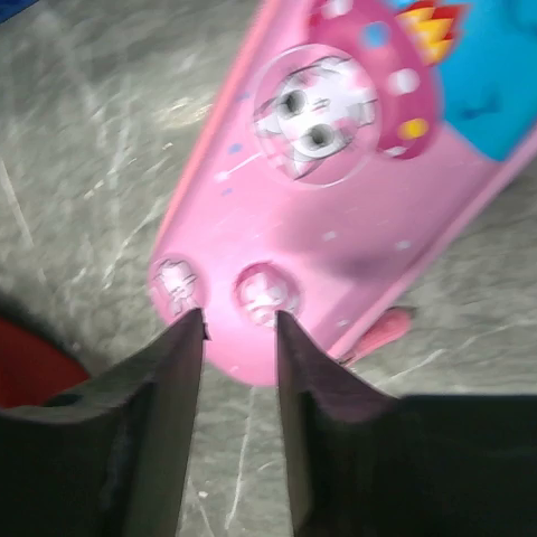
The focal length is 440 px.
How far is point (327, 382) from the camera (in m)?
0.086
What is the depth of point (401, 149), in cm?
13.9
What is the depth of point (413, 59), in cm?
12.6
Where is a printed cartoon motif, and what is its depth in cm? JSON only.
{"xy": [318, 109], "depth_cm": 14.4}
